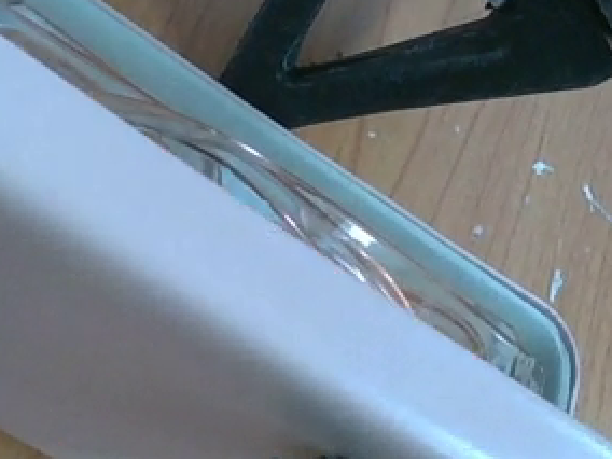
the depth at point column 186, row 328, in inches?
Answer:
About 3 inches.
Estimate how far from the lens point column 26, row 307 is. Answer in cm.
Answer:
10 centimeters, roughly.
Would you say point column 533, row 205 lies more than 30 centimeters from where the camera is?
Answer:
no
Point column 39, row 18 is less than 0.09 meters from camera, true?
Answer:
no
